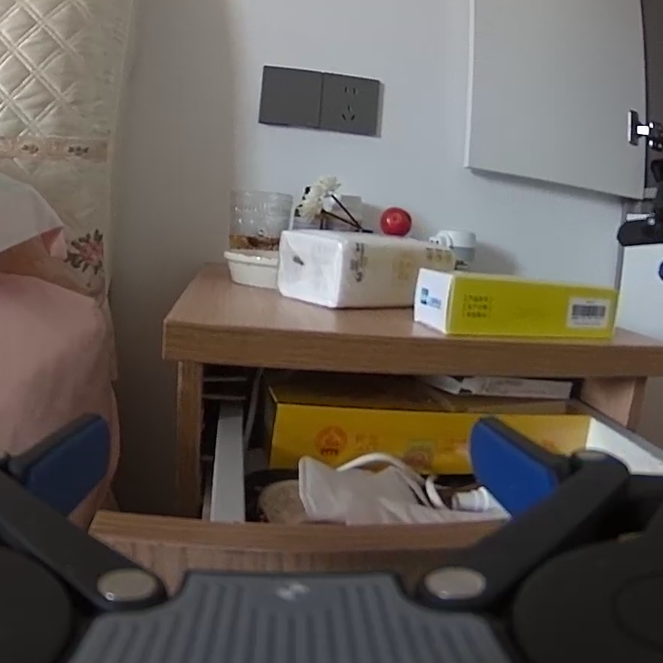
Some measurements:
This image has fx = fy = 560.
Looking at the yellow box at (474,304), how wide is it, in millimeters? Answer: 42 mm
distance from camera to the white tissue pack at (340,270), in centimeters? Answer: 43.0 cm
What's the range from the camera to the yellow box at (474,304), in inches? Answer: 14.5 in
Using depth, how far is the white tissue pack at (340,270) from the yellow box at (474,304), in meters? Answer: 0.110 m
